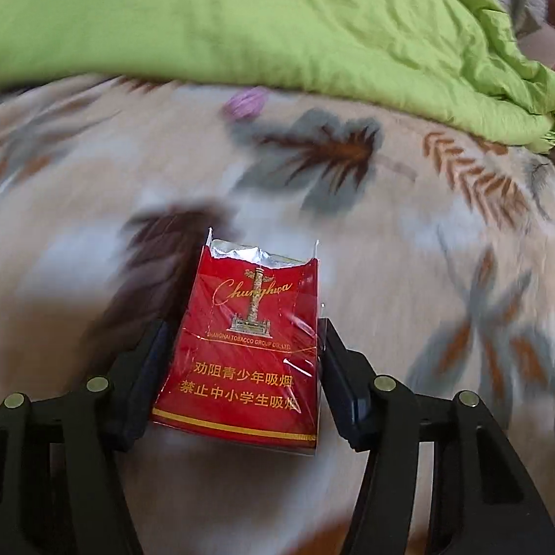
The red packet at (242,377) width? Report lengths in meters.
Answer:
0.049
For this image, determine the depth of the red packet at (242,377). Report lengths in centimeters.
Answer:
9.1
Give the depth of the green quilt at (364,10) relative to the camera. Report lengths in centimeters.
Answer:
28.0
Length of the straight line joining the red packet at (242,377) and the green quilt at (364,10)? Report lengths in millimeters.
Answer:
432
